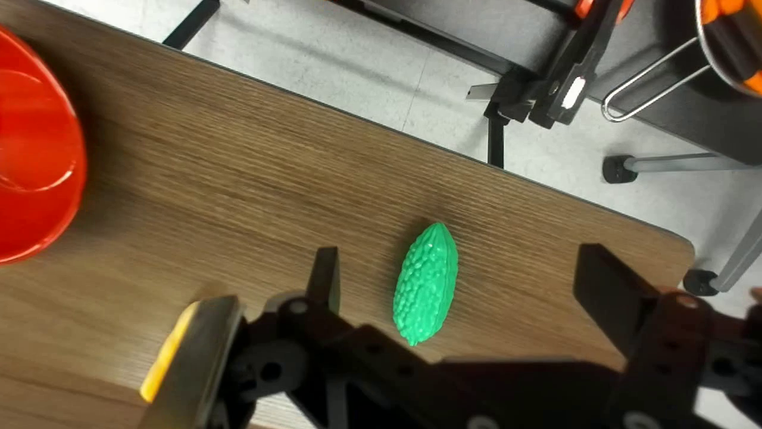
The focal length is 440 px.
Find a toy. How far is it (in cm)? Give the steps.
Position in the image: (426, 285)
Edge pixels: (397, 277), (454, 291)
Size in the image = √((454 − 397)² + (291 − 277)²) = 59 px
Actual size ≈ 4.4 cm
Depth = focal length × actual size ÷ size in the image = 440 × 4.4 ÷ 59 = 32.8 cm
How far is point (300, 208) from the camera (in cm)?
34.1
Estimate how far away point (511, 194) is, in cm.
34.0
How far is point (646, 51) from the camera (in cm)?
31.0
